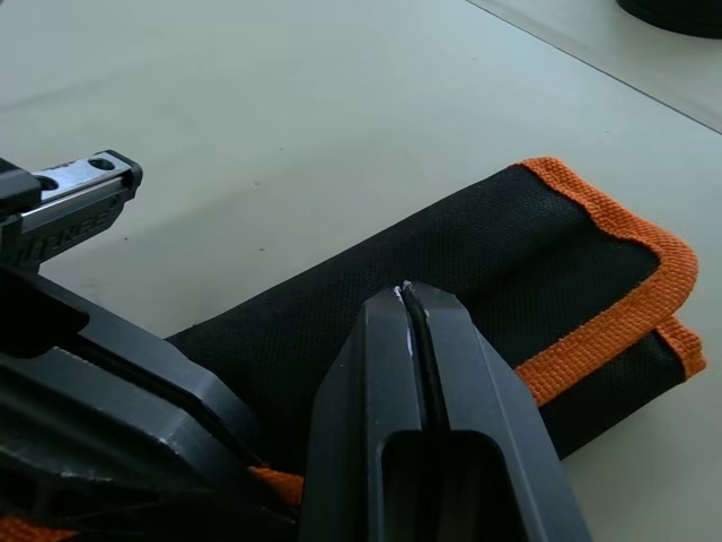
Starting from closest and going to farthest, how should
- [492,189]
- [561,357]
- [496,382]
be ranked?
[496,382] → [561,357] → [492,189]

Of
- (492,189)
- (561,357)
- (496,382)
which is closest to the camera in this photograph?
(496,382)

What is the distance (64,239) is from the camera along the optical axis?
10.8cm

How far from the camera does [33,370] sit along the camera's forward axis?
68mm

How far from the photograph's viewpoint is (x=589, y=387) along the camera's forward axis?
0.319 ft

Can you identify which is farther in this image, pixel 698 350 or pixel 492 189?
pixel 492 189

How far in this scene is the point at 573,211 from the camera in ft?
0.409

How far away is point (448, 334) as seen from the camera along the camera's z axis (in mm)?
70

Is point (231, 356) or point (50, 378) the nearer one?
point (50, 378)

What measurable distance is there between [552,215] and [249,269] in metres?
0.090

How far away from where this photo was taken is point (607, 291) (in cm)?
10.7

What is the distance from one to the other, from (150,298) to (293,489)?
77 mm

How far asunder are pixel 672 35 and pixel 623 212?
0.569 feet

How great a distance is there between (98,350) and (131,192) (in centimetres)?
5.7

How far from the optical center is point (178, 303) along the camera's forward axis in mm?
129

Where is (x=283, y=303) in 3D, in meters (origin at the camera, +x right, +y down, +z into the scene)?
(-0.019, 0.009, 0.110)

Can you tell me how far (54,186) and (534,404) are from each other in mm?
111

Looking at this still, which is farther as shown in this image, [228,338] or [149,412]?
[228,338]

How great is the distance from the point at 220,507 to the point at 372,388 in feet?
0.118

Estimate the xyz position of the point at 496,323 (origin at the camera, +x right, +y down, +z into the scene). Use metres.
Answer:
(0.033, 0.013, 0.108)

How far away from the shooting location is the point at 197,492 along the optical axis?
70 millimetres

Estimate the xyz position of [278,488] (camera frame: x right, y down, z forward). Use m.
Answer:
(-0.015, 0.039, 0.079)

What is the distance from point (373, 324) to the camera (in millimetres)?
74
